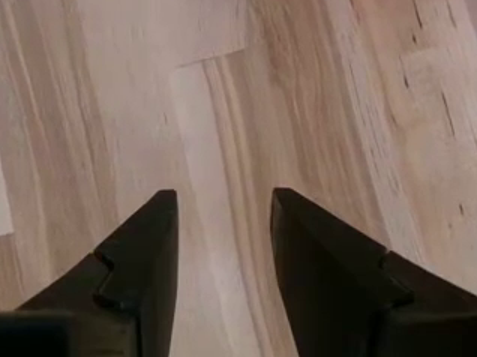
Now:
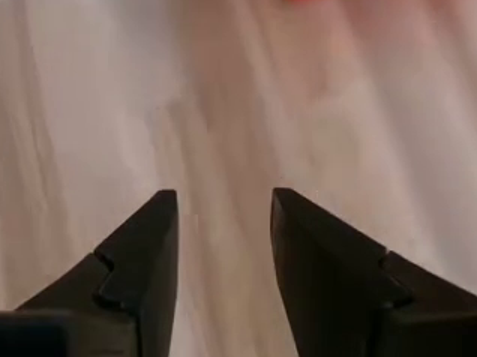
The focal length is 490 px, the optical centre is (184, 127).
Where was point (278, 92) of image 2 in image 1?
[359, 41]
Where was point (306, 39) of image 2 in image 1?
out of view
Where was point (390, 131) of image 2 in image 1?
out of view
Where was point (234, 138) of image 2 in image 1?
[305, 96]
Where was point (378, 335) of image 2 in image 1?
on the gripper
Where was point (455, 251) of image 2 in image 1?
out of view
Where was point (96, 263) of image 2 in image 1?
on the gripper
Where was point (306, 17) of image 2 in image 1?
out of view
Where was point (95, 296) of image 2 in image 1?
on the gripper
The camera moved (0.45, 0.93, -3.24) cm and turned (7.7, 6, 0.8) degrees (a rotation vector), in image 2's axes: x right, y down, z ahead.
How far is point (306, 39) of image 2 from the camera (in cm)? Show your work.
Same point in image 1: out of view, so can't triangulate
Depth by eye ≈ 26.5 cm
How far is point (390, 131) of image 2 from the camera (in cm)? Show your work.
Same point in image 1: out of view, so can't triangulate
Depth by eye ≈ 25.1 cm
